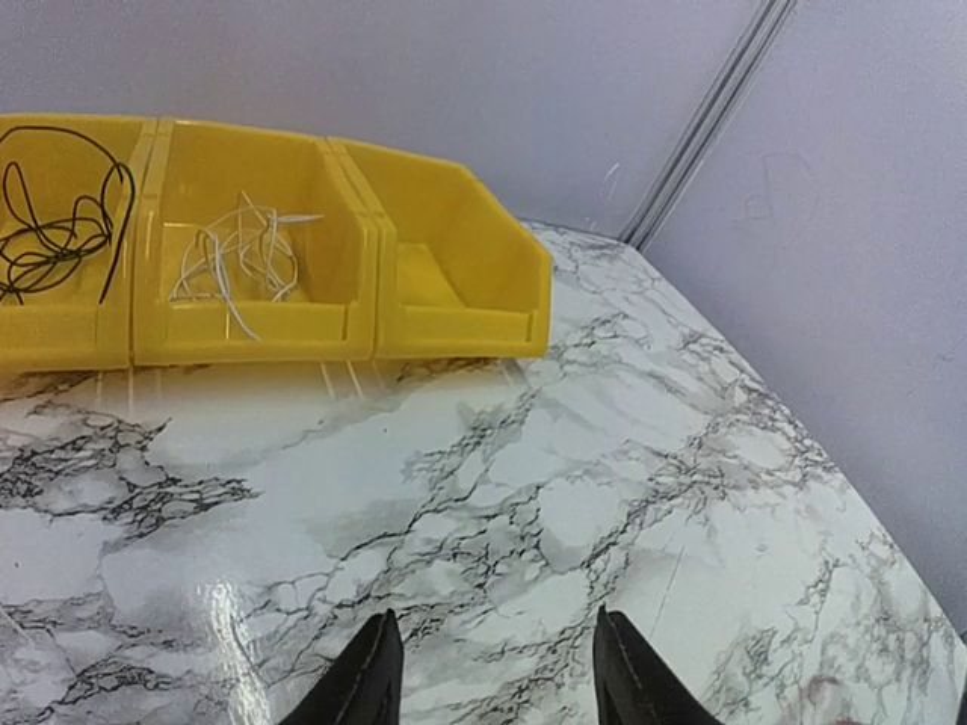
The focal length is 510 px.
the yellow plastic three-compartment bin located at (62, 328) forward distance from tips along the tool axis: 3.7 inches
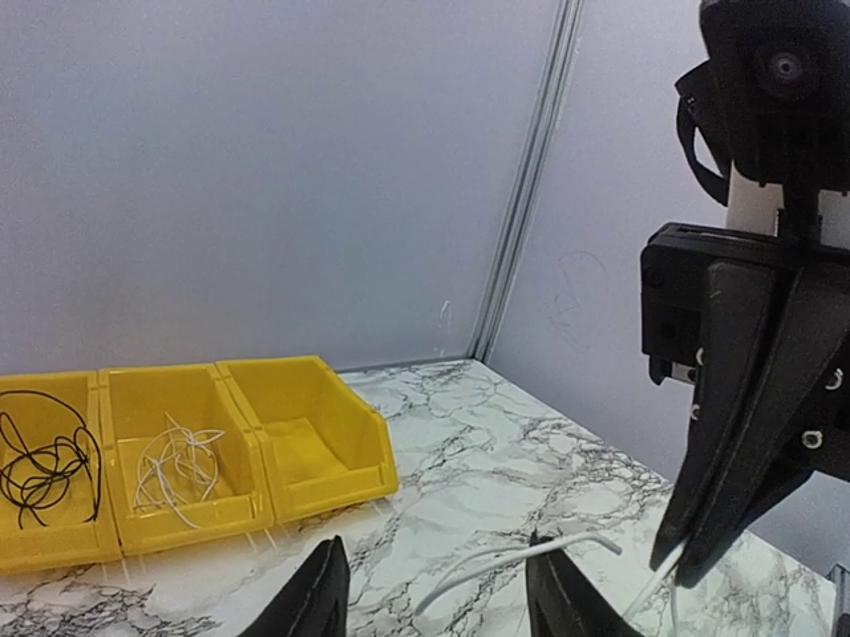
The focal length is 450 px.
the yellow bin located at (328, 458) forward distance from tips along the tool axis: 11.2 inches
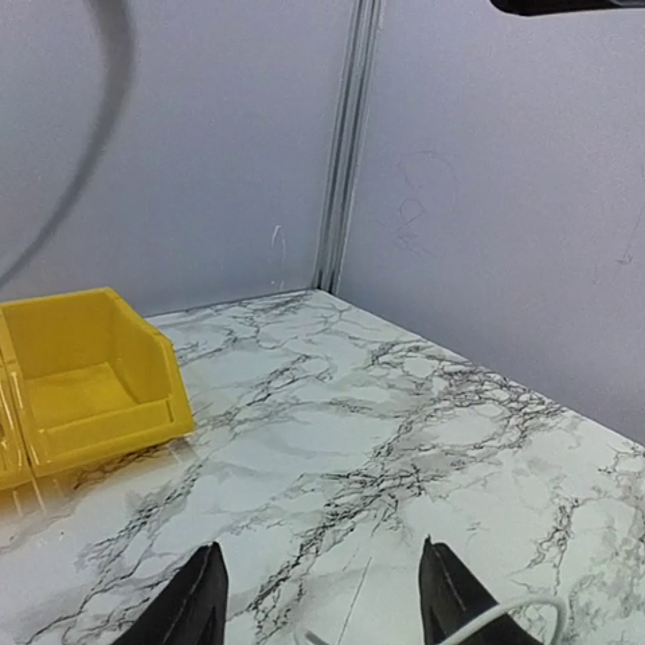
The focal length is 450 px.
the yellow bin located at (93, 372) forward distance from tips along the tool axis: 11.2 inches
